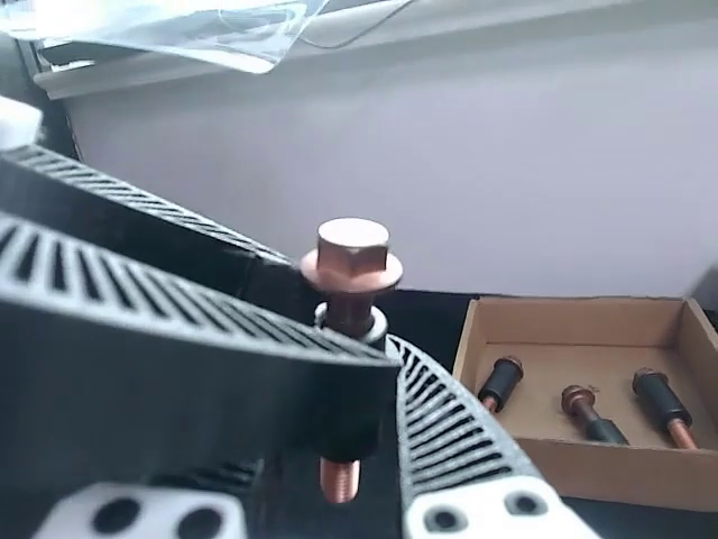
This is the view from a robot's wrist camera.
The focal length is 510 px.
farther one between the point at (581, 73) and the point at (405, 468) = The point at (581, 73)
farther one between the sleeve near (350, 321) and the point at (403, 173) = The point at (403, 173)
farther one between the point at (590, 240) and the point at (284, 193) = The point at (284, 193)
